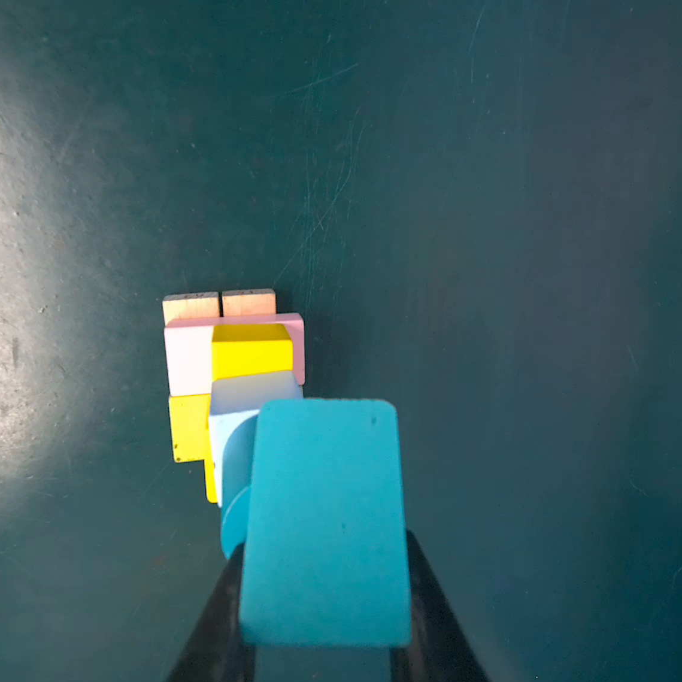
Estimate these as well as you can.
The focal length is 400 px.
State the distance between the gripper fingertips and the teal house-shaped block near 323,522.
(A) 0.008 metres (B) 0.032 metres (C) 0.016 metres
(B) 0.032 metres

